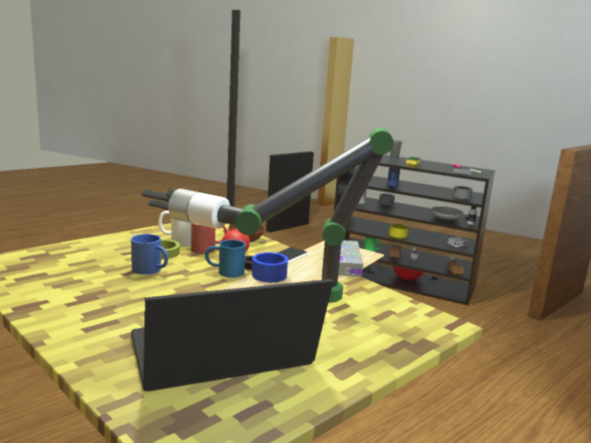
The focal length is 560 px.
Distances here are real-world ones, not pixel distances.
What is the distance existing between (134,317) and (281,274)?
38.2 centimetres

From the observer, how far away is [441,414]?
2.051m

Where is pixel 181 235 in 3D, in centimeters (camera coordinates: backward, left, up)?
(-160.9, 32.5, -3.9)

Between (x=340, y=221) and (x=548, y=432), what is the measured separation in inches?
52.34

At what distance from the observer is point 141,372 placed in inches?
38.26

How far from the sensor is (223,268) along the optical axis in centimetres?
142.1

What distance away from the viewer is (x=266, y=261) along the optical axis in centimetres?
147.3

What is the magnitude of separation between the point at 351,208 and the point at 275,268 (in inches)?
10.58

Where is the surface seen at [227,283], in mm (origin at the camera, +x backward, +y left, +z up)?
(-1387, 168, -154)

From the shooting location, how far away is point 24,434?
184.7 centimetres

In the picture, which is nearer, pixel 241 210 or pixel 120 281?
pixel 241 210

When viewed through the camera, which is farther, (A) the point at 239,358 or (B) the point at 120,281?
(B) the point at 120,281

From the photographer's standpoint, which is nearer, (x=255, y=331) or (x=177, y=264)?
(x=255, y=331)

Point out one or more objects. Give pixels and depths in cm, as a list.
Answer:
- laptop (229, 332): 92.8 cm
- mug (203, 238): 156.0 cm

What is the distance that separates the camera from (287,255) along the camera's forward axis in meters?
1.575

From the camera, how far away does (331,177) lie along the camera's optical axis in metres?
1.191

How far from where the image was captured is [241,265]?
4.683 ft

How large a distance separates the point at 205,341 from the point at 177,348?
0.045 m
